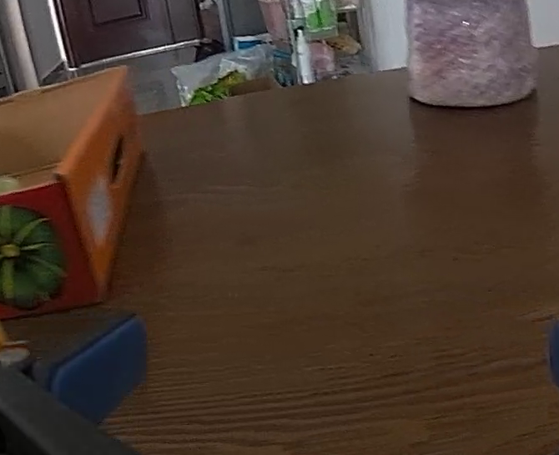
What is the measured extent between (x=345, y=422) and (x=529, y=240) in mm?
139

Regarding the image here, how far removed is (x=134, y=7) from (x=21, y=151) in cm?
433.9

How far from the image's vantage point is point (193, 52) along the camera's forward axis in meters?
4.283

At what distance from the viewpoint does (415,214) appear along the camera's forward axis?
1.092 ft

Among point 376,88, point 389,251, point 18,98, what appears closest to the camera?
point 389,251

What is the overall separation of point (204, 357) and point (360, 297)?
0.074m

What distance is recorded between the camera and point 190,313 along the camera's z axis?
289 mm

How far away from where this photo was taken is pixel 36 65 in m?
3.953

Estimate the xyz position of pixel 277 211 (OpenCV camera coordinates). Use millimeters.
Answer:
(-1, -9, 365)

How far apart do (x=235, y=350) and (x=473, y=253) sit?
12.2 centimetres

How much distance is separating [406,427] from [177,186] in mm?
262

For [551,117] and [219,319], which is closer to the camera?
[219,319]

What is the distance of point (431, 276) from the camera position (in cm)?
28.0

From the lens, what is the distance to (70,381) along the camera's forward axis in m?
0.101

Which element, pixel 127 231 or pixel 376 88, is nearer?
pixel 127 231

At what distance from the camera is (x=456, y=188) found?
0.350 meters

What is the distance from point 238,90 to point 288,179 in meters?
2.115

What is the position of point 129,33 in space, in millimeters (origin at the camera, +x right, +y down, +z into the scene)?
(-1175, -1455, 4519)

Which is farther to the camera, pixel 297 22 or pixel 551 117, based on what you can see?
pixel 297 22

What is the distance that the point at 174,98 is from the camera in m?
3.366

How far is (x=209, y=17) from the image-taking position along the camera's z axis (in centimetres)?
418.4

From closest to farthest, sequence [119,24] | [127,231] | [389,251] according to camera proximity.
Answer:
[389,251] → [127,231] → [119,24]

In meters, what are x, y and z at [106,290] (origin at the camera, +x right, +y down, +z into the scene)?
(-0.090, 0.033, 0.314)
